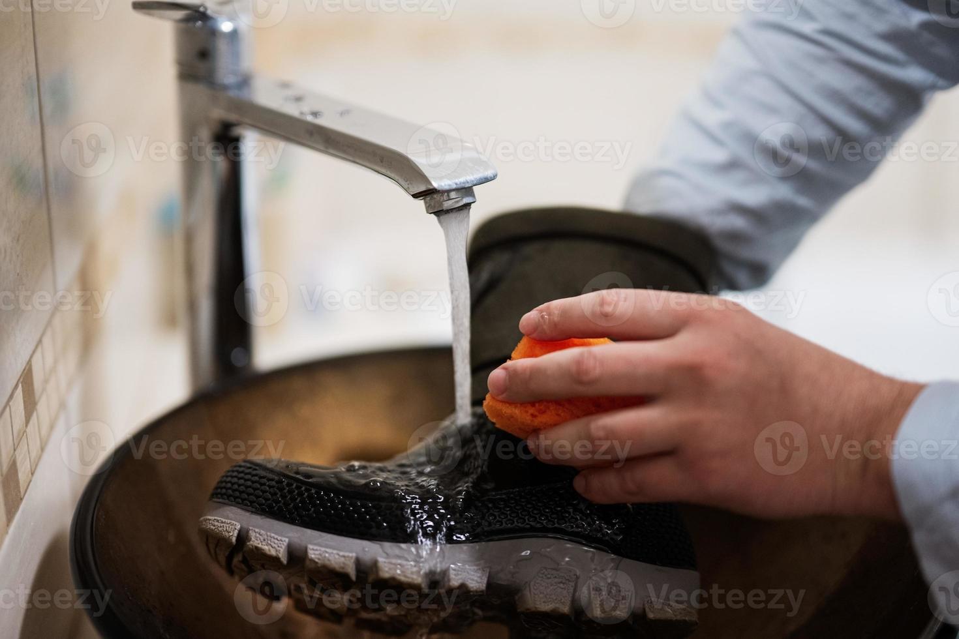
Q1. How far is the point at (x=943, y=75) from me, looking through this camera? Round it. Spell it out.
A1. Seventy-five centimetres.

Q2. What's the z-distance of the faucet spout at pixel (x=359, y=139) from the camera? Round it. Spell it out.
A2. Sixty-three centimetres.

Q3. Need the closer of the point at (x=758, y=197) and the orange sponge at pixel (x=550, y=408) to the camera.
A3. The orange sponge at pixel (x=550, y=408).

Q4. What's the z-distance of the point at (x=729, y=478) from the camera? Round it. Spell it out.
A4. Fifty-eight centimetres.

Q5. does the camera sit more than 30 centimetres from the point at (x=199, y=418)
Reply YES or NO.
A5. YES.

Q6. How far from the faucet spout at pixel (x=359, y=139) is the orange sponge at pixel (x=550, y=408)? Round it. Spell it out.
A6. Sixteen centimetres.

